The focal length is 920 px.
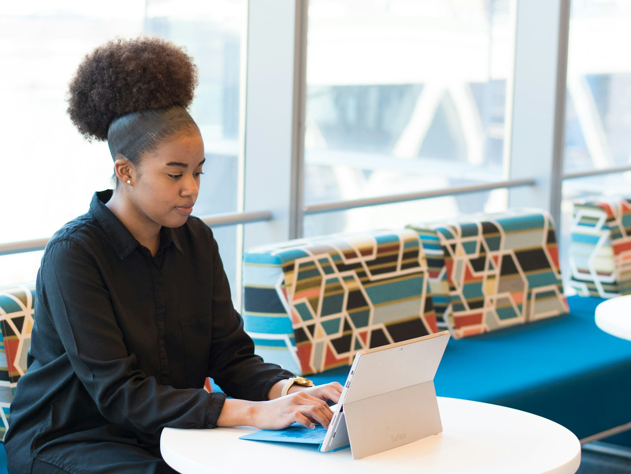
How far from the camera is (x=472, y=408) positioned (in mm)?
1780

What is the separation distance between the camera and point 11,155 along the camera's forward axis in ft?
11.6

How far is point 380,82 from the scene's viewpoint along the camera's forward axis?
21.3 feet

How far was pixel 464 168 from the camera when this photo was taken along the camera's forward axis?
703 centimetres

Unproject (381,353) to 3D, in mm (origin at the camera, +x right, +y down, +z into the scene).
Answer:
(105, 186, 1482)

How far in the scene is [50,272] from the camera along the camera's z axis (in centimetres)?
170

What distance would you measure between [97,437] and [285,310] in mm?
1042

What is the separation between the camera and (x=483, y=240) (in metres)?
3.38

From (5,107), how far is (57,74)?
324mm

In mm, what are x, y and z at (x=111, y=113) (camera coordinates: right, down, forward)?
(-401, -242, 1815)

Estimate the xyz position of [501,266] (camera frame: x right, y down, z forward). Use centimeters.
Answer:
(69, 11, 342)

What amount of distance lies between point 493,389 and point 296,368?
0.58m

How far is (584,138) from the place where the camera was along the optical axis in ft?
24.1

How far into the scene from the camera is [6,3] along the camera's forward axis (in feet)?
11.3

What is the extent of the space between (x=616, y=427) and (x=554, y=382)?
36 cm

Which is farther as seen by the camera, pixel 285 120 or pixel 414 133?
pixel 414 133

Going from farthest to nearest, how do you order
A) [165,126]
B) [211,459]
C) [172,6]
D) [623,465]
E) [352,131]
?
1. [352,131]
2. [172,6]
3. [623,465]
4. [165,126]
5. [211,459]

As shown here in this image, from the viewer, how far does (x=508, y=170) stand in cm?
475

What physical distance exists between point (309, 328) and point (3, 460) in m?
0.99

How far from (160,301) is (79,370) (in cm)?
22

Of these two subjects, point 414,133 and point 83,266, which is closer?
point 83,266

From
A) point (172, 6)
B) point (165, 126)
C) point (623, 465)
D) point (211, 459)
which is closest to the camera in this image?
point (211, 459)
